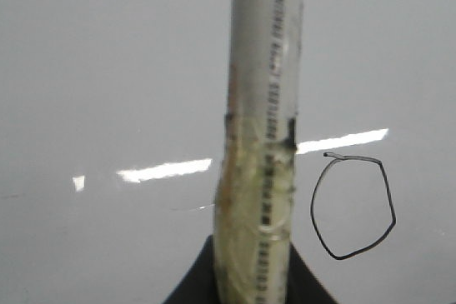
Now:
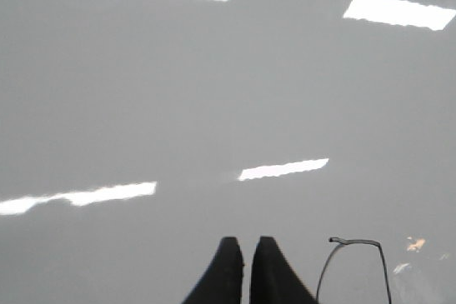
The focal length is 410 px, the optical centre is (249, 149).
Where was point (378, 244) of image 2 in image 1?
[379, 162]
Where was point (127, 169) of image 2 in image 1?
[117, 80]
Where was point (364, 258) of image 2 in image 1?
[364, 174]
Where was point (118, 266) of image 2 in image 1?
[115, 163]
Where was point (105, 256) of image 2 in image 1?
[103, 154]
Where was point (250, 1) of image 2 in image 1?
out of view
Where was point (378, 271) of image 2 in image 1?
[380, 188]
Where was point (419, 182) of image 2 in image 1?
[427, 103]
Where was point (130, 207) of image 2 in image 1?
[122, 114]
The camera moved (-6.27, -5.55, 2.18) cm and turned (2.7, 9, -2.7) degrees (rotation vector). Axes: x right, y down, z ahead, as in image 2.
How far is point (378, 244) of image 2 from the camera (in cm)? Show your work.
In image 1: (379, 162)
Lens distortion: small
Corrected for the turn = (379, 162) rotated by (-2.7, -9, 2.7) degrees = (310, 185)
Shift in x = 310 - 378 = -68 px
Pixels from centre = 310 - 249 = 61 px
Depth = (focal length * move right - pixels from centre * move ahead) / shift = (410 * (-6.27) - 61 * 2.18) / (-68) = (-2570.7 - 132.98) / (-68) = -2703.68 / (-68) = 39.8 cm
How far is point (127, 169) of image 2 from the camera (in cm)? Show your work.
In image 1: (117, 80)
Lens distortion: small
Corrected for the turn = (117, 80) rotated by (-2.7, -9, 2.7) degrees = (46, 88)
Shift in x = 46 - 127 = -81 px
Pixels from centre = 46 - 249 = -203 px
Depth = (focal length * move right - pixels from centre * move ahead) / shift = (410 * (-6.27) - (-203) * 2.18) / (-81) = (-2570.7 - (-442.54)) / (-81) = -2128.16 / (-81) = 26.3 cm
